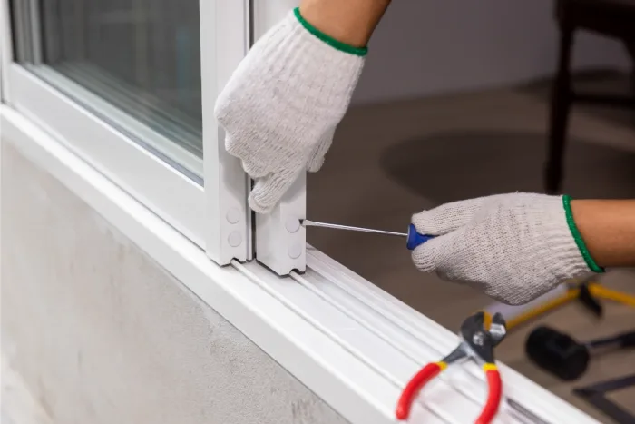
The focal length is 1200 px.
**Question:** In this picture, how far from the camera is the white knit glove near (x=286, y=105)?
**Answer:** 1106 millimeters

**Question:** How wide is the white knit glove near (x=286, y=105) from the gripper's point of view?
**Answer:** 106 millimeters

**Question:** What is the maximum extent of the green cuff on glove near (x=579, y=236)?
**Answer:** 75 millimeters

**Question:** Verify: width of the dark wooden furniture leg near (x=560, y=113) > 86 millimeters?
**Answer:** no

